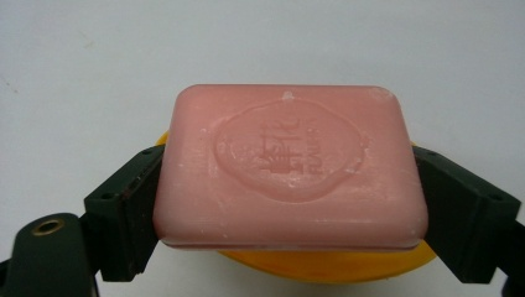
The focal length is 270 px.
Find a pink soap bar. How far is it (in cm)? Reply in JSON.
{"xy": [289, 173], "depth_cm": 7.5}
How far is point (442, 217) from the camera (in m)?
0.076
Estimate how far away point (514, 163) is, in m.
0.165
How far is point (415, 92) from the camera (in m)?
0.194
